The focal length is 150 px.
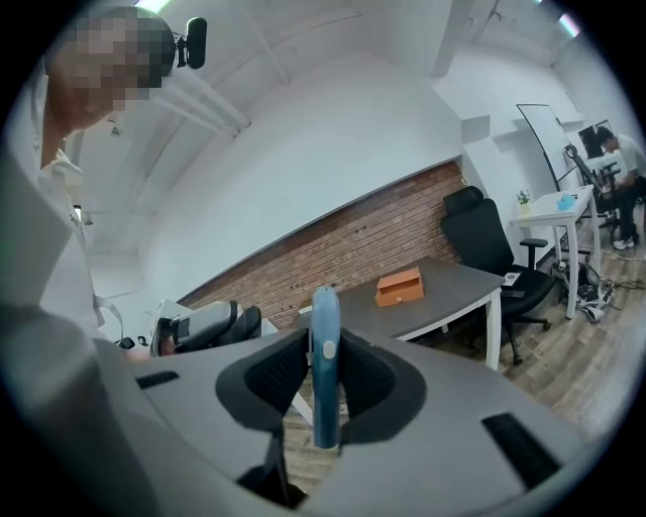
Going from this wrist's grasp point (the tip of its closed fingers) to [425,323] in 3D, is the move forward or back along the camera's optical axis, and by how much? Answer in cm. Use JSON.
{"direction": "forward", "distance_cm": 35.2}

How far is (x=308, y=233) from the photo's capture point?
1365 millimetres

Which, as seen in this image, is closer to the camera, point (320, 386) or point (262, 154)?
point (320, 386)

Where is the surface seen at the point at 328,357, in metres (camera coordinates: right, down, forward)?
(0.005, 0.066, 0.087)

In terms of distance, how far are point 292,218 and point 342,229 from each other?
44.0 centimetres

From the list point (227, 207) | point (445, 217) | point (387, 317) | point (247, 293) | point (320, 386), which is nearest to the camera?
point (320, 386)

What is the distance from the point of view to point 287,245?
142.7 cm

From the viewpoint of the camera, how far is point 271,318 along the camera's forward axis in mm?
1562

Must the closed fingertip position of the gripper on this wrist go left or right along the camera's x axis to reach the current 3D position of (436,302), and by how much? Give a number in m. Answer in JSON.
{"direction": "right", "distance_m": 0.483}

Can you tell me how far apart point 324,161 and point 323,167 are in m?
0.055

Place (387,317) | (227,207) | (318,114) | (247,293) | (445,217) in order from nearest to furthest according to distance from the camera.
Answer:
(387,317)
(445,217)
(318,114)
(227,207)
(247,293)

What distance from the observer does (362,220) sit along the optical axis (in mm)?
1238

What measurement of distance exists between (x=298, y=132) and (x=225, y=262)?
147.6 cm

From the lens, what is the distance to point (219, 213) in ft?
4.679

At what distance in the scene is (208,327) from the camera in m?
0.101

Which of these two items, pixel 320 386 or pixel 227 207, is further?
pixel 227 207

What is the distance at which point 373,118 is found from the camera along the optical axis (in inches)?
38.97

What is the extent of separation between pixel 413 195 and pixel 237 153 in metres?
1.764

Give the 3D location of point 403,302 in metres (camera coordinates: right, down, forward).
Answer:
(0.398, 0.226, 0.669)

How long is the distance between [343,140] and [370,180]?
0.419 metres

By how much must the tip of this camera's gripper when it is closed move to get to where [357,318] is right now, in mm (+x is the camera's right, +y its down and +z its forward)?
(197, 274, 641)

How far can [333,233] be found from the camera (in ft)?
4.298

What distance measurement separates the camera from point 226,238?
143.5cm

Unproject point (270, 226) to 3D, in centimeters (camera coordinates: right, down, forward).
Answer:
(-45.7, -26.0, 130.1)

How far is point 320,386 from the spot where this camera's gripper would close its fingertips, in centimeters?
4.2

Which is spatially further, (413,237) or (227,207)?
(227,207)

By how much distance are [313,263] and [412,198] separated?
3.383ft
